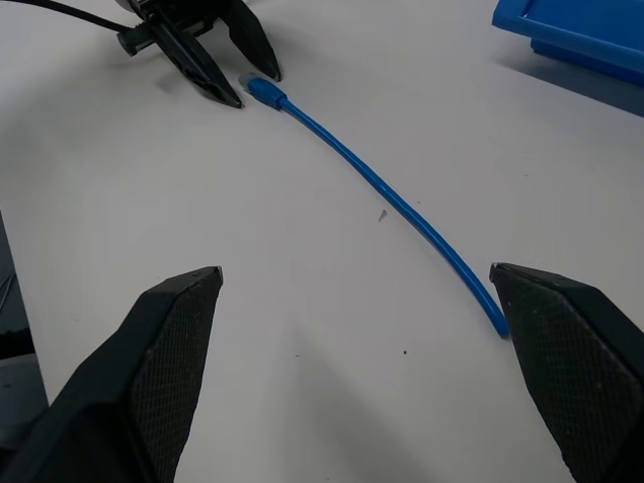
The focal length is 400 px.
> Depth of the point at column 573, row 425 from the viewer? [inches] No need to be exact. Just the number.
3
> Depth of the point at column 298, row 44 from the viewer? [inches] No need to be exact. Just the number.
11
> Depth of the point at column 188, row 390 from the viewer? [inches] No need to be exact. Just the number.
3
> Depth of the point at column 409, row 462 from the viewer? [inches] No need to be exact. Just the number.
5
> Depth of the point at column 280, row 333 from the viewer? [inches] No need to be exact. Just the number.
7
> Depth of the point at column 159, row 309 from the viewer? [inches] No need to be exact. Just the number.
3
